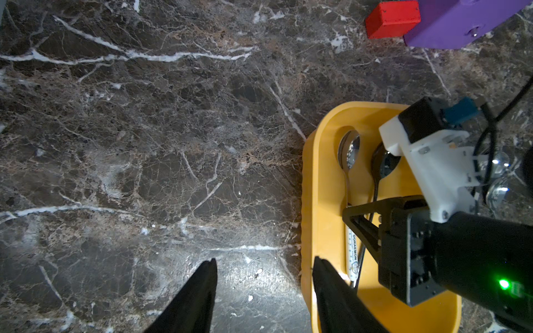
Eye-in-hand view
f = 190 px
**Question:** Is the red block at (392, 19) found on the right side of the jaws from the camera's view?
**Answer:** Yep

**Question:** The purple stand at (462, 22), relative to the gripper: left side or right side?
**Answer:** Right

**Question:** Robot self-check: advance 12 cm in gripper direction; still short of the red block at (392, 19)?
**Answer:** Yep

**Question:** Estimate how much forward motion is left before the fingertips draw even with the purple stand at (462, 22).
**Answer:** About 0.229 m

